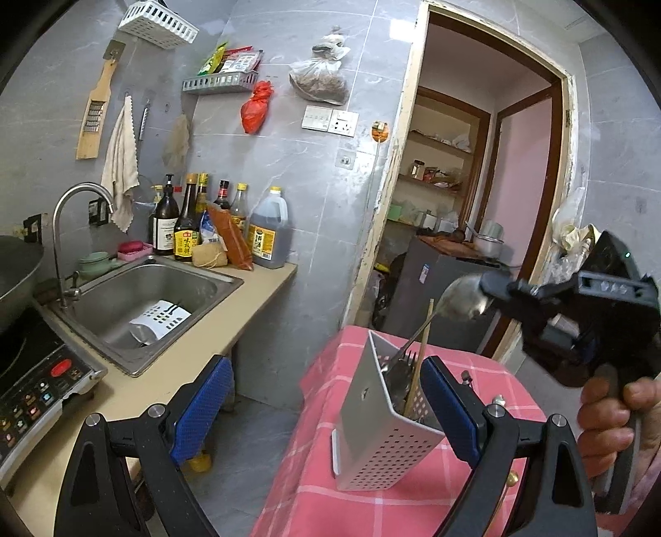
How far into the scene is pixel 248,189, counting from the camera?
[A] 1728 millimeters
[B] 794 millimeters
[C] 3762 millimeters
B

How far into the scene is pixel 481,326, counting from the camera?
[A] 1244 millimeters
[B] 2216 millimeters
A

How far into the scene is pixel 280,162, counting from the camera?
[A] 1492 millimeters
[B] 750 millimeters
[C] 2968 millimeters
B

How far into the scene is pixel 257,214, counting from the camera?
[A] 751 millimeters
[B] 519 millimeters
A

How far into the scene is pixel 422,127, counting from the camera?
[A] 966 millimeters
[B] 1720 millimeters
B

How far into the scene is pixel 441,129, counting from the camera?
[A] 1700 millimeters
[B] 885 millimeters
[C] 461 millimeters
A

